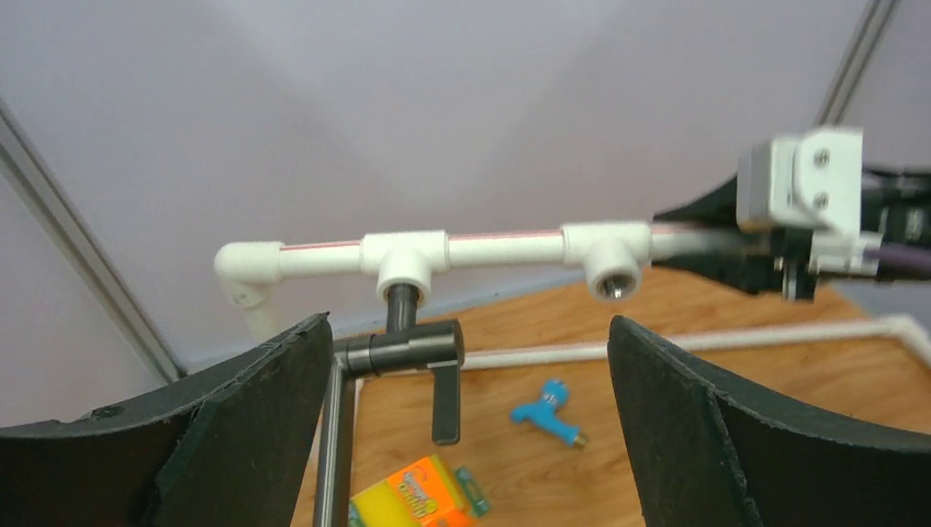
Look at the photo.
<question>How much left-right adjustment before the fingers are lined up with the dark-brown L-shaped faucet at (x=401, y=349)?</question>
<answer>left 4.0 cm</answer>
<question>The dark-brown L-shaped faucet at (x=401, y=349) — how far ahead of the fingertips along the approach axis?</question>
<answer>5.4 cm</answer>
